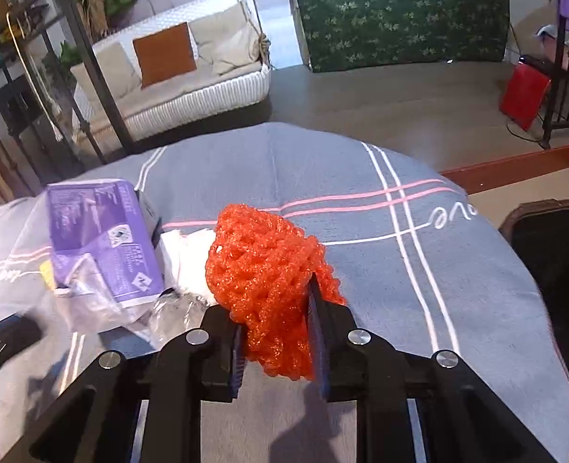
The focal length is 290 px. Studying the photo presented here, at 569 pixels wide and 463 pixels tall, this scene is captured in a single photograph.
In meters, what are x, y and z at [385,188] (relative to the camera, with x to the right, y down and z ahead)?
(0.093, -0.039, 0.257)

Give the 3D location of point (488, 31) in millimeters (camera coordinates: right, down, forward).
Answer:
(1705, -1601, 1512)

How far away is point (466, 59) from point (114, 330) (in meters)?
2.661

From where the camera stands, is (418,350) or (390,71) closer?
(418,350)

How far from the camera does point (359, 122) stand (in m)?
1.315

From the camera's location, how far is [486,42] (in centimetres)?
158.6

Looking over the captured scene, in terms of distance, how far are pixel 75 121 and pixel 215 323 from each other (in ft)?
5.612

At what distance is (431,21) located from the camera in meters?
1.539

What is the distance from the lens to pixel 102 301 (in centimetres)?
16.6

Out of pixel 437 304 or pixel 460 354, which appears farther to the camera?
pixel 437 304

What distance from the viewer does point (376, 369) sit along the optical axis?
6.4 centimetres

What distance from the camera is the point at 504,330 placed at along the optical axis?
14.2cm

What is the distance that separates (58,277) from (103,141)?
1400 millimetres

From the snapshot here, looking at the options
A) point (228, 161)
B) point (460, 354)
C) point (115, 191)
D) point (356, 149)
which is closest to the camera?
point (460, 354)

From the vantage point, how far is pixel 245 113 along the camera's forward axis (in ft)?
4.735

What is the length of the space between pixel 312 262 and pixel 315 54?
211.6 cm

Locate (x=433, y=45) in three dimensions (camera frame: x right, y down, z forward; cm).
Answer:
(115.7, -139.2, 167.6)

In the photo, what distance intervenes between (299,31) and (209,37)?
2.631 ft

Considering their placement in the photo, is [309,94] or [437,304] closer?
[437,304]

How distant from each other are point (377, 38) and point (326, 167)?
200.0cm

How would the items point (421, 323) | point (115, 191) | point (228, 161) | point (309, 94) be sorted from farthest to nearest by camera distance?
1. point (309, 94)
2. point (228, 161)
3. point (115, 191)
4. point (421, 323)

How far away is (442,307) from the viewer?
17.1 cm

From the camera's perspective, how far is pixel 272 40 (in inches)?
79.68
